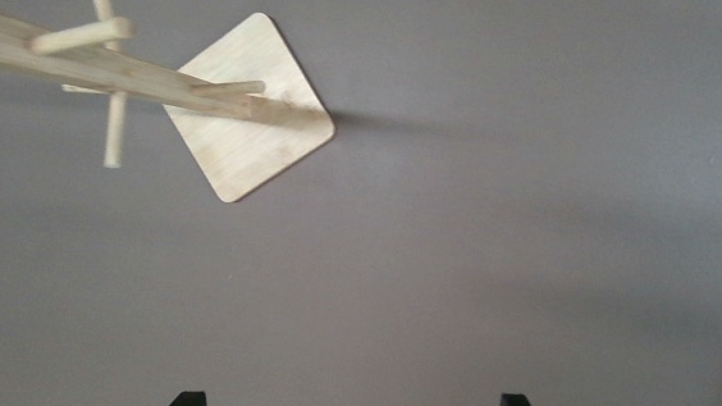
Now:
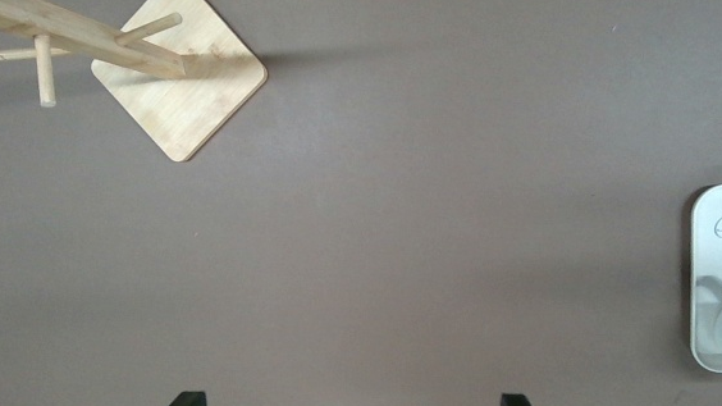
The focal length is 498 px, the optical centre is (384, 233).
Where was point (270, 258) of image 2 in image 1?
[301, 316]
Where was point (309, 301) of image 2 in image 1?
[332, 368]
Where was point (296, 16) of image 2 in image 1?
[377, 78]
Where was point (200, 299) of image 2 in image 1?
[221, 341]
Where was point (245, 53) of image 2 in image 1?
[316, 107]
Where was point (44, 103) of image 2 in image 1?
[108, 164]
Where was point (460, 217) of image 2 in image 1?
[506, 317]
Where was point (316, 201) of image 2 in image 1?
[360, 270]
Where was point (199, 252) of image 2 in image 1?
[229, 295]
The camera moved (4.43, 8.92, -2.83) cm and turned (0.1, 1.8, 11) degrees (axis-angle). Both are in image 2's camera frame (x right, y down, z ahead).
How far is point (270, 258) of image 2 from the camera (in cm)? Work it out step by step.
Same point in image 1: (301, 316)
Lens distortion: small
Without the rotation = (301, 316) rotated by (-0.1, -1.8, -11) degrees = (302, 333)
Disparity in y = 333 - 258 = 75 px
Pixels from centre = 333 - 233 = 100 px
Depth = (focal length × move down - pixels from centre × move ahead) / disparity = (498 × 8.92 - 100 × (-2.83)) / 75 = (4442.16 - (-283)) / 75 = 4725.16 / 75 = 63.0 cm
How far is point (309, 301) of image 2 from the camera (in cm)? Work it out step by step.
Same point in image 1: (332, 368)
Lens distortion: small
Without the rotation = (332, 368) rotated by (-0.1, -1.8, -11) degrees = (343, 378)
Disparity in y = 378 - 301 = 77 px
Pixels from centre = 378 - 233 = 145 px
Depth = (focal length × move down - pixels from centre × move ahead) / disparity = (498 × 8.92 - 145 × (-2.83)) / 77 = (4442.16 - (-410.35)) / 77 = 4852.51 / 77 = 63.0 cm
